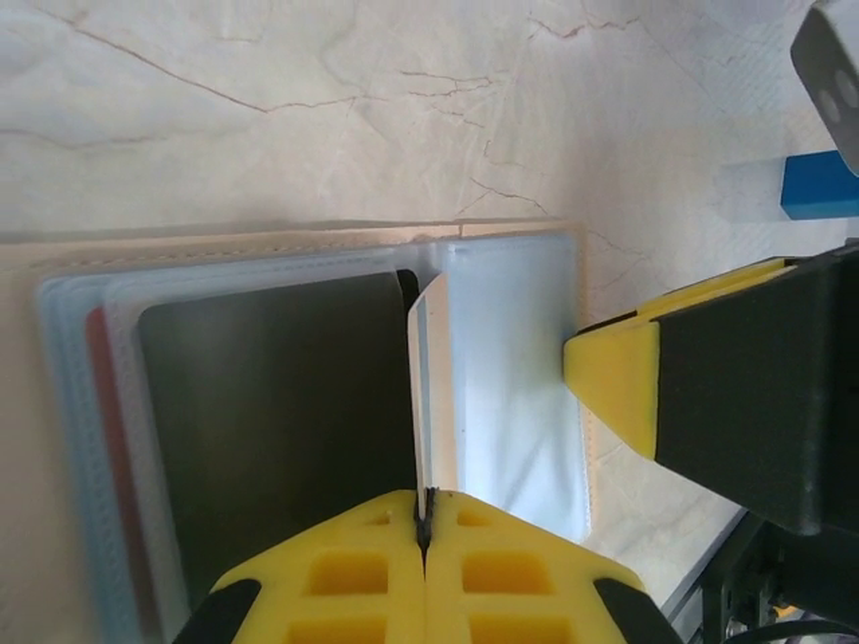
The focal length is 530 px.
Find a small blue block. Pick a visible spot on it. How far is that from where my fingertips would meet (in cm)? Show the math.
Where the fingertips would meet: at (426, 523), depth ~ 9.3 cm
Small blue block: at (819, 187), depth ~ 31.1 cm
Ahead = object depth - fingertip depth = 31.1 - 9.3 = 21.8 cm
Right of the fingertips ~ 23.6 cm
Down from the fingertips ~ -11.7 cm
Straight-line distance = sqrt(ahead**2 + right**2 + down**2) = sqrt(21.8**2 + 23.6**2 + (-11.7)**2) = 34.2 cm
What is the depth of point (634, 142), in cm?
19.2
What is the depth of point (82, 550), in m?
0.080
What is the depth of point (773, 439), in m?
0.113
